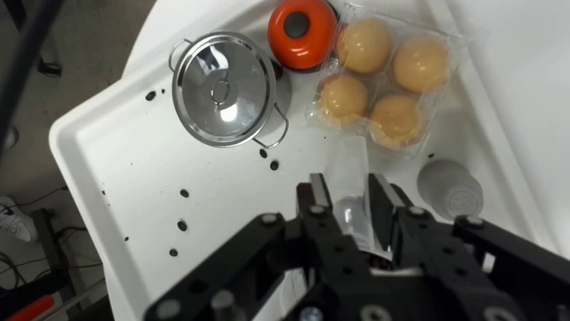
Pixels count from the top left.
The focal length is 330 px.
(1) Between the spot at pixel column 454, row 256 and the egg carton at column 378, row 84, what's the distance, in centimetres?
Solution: 20.2 cm.
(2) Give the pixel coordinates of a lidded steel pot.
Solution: column 223, row 88
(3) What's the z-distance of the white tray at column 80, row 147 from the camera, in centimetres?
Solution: 41.6 cm.
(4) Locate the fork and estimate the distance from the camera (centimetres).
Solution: I can't answer that: there isn't a fork in the photo.
